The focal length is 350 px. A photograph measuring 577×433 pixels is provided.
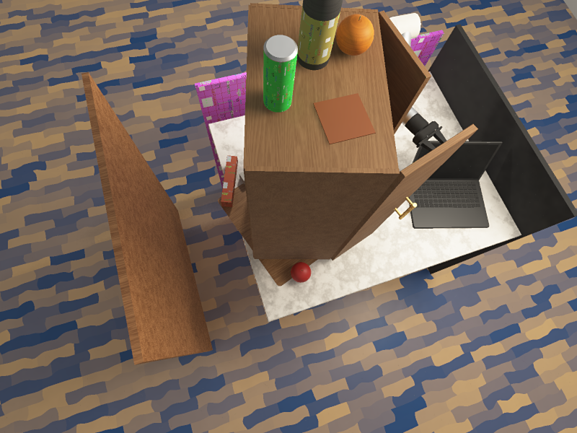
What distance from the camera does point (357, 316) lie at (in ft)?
6.611

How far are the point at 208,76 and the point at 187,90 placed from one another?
0.184 metres

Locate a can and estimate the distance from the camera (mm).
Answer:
(279, 72), 555 mm

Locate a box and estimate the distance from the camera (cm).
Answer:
[229,181], 131.4 cm

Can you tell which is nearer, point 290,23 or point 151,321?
point 290,23

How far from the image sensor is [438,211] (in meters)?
1.370

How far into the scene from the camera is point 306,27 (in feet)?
2.017

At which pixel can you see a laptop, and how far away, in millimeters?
(454,189), 1407 millimeters

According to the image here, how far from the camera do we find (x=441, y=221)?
53.41 inches

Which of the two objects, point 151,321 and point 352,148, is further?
point 151,321

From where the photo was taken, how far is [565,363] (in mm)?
2007

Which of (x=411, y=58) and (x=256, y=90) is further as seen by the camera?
(x=411, y=58)

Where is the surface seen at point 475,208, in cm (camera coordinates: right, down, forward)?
(73.8, -3.3, 138.7)

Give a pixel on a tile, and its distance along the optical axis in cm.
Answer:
[344, 118], 66.1 cm

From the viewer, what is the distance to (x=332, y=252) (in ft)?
3.891

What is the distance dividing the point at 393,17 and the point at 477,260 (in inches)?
64.84

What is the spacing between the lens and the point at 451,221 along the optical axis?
1.361 metres

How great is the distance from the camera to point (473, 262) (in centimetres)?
217.3

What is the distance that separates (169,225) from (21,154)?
129.8cm

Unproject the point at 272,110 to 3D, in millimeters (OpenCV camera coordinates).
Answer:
(-29, -195, 649)

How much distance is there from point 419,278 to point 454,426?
78.9 centimetres
